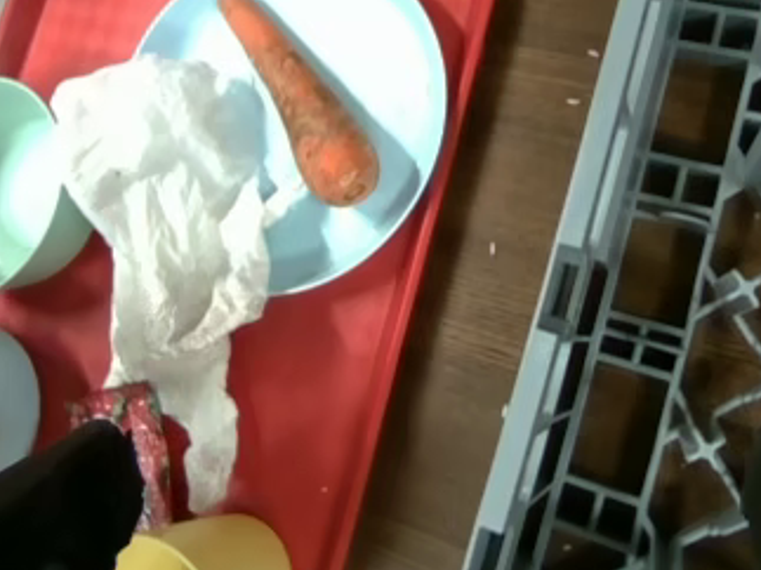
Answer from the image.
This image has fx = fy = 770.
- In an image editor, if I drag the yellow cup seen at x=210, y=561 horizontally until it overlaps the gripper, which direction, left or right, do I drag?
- Right.
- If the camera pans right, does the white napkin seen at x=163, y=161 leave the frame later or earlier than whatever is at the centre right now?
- Earlier.
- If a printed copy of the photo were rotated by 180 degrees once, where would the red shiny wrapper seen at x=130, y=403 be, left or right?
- Right.
